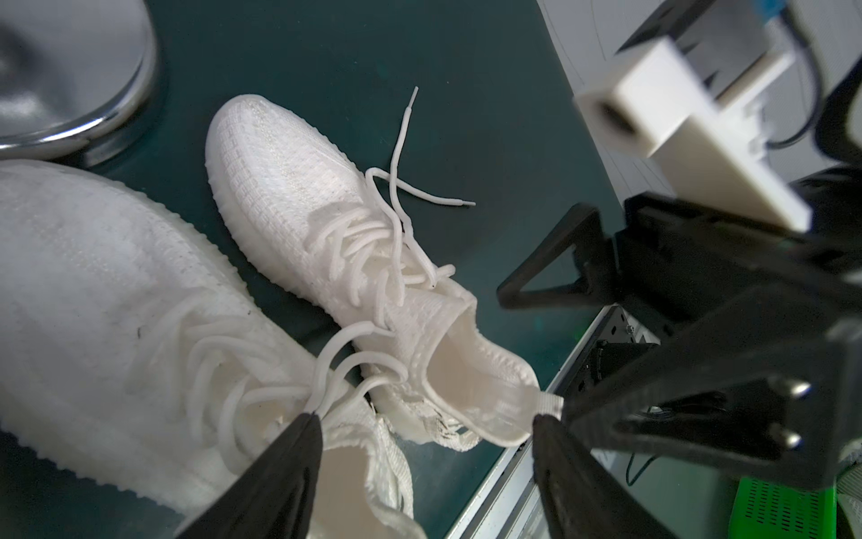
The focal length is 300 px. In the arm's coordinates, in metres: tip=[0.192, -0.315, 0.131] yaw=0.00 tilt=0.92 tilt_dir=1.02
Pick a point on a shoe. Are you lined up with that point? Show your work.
Shoe: at (154, 380)
Spot straight below the gripper: (358, 407)
Gap right in the image ≈ -0.077 m
Gap up in the image ≈ 0.012 m
Image right, in the arm's axes = (cos(yaw), sin(yaw)) = (cos(0.00), sin(0.00)) = (1.000, 0.000)
Image up, in the arm's axes = (-sin(yaw), cos(yaw)) = (0.000, 1.000)
Move = gap right · image right + gap up · image up = -0.077 · (1.000, 0.000) + 0.012 · (0.000, 1.000) = (-0.077, 0.012) m
New position = tip + move = (0.192, -0.315) + (-0.077, 0.012) = (0.115, -0.303) m
Distance to move = √((-0.077)² + 0.012²) = 0.078 m
Lined up (within 0.02 m)? 0.078 ≥ 0.02, so no
